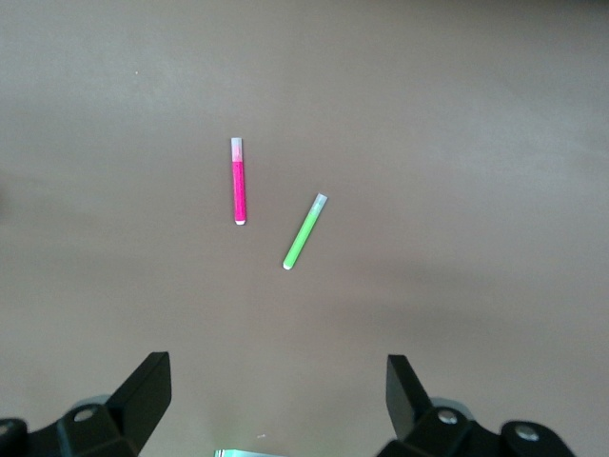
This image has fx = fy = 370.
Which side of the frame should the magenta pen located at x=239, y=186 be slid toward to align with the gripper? right
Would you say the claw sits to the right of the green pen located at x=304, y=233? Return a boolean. False
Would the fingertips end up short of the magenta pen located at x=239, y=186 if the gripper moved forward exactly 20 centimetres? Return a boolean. True
